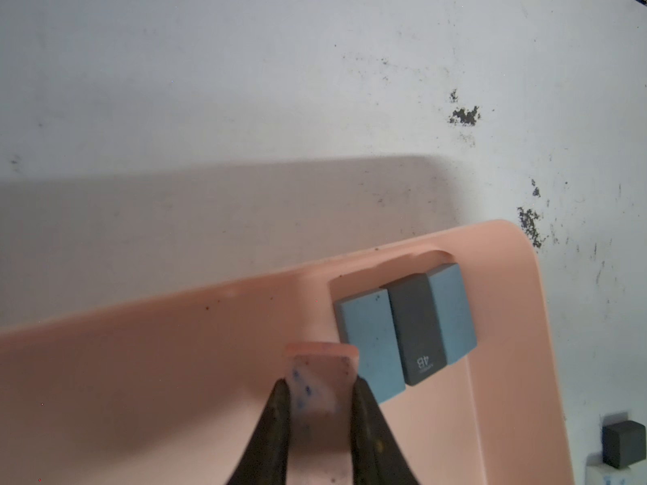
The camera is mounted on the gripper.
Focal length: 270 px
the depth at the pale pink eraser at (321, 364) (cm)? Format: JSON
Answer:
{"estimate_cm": 9.1}
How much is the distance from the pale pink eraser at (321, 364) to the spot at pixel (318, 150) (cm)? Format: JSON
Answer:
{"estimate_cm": 8.7}
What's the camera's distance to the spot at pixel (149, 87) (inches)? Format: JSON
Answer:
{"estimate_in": 4.0}
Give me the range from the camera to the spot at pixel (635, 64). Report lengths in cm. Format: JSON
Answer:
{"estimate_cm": 28.3}
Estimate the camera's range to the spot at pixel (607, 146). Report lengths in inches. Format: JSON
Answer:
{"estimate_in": 9.8}
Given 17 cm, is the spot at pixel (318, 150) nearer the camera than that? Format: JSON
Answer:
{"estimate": true}
